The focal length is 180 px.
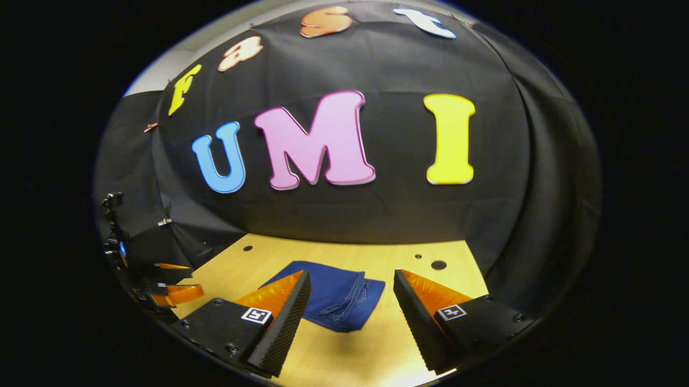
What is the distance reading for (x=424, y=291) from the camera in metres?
0.09

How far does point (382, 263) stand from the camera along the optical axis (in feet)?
1.84

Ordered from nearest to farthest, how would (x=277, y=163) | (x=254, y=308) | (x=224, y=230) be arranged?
1. (x=254, y=308)
2. (x=277, y=163)
3. (x=224, y=230)

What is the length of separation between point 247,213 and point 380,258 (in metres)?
0.61

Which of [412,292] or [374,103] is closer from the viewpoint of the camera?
[412,292]

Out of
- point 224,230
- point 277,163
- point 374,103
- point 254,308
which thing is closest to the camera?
point 254,308

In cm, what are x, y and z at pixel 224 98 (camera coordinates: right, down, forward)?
(-48.2, -44.9, 44.6)

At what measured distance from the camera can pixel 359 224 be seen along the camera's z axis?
0.61 meters

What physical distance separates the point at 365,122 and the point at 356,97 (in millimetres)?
86

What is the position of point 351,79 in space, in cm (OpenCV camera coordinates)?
(1.7, -37.2, 37.3)

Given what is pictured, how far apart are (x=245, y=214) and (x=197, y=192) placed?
0.39 m

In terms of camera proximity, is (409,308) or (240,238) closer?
(409,308)

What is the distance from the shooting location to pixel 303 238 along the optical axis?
2.351 ft

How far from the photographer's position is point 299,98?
425 millimetres

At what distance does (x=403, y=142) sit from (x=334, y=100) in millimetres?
234

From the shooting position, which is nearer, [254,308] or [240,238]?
[254,308]

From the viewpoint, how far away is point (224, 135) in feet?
1.71

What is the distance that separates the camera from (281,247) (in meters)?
0.73

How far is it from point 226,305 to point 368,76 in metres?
0.55

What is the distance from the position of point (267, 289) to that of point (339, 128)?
0.46 m

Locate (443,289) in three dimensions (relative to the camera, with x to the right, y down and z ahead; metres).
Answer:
(0.069, 0.073, 0.091)

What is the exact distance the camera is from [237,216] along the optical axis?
0.73 m

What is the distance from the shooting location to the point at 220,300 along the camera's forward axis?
0.206ft
